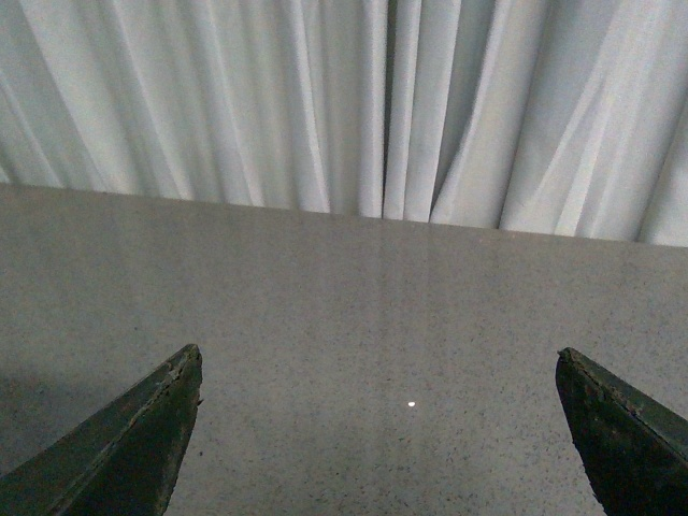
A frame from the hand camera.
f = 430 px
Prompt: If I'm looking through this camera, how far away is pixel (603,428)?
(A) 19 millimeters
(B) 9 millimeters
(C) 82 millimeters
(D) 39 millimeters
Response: C

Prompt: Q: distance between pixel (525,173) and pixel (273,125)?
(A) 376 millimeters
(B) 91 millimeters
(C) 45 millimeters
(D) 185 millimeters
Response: A

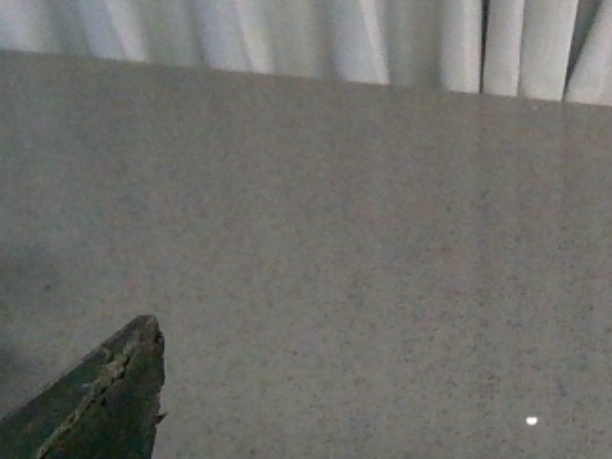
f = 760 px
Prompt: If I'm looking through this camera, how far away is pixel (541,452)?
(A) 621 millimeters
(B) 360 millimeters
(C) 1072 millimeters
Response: B

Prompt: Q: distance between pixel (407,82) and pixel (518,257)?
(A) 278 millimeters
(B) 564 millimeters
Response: A

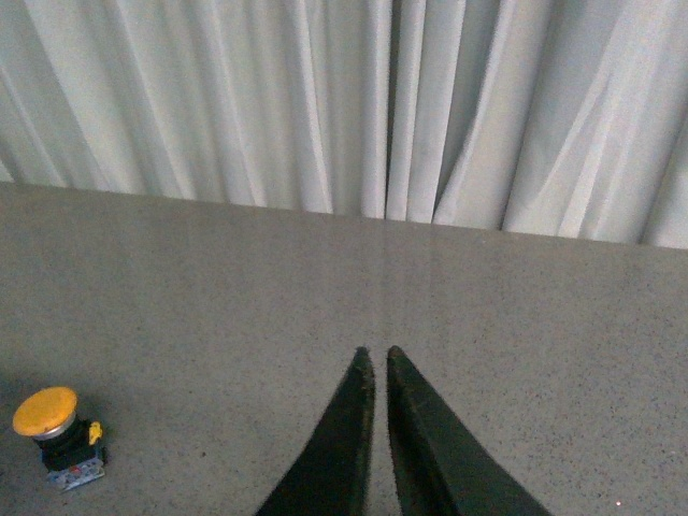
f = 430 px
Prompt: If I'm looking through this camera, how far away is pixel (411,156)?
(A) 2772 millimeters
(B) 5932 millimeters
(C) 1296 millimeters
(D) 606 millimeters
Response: D

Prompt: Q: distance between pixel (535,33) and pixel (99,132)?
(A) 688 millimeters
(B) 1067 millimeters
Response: A

